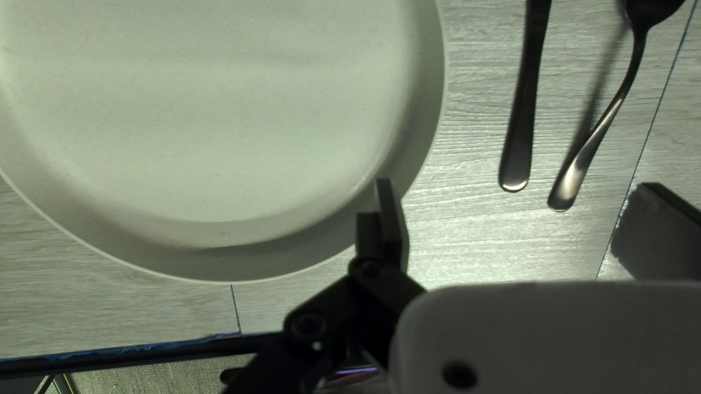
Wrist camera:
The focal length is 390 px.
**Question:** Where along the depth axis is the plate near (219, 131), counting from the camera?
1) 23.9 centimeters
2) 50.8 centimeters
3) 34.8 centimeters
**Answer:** 1

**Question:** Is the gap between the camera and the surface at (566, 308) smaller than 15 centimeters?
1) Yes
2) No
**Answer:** 1

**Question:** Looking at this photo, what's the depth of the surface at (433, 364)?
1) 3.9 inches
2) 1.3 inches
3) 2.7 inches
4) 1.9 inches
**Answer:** 3

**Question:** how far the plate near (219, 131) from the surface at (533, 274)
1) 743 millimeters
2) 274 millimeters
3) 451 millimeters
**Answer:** 2

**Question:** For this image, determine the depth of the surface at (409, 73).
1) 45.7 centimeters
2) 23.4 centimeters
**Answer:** 2

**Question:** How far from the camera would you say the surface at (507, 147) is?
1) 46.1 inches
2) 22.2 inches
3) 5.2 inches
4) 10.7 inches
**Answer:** 4

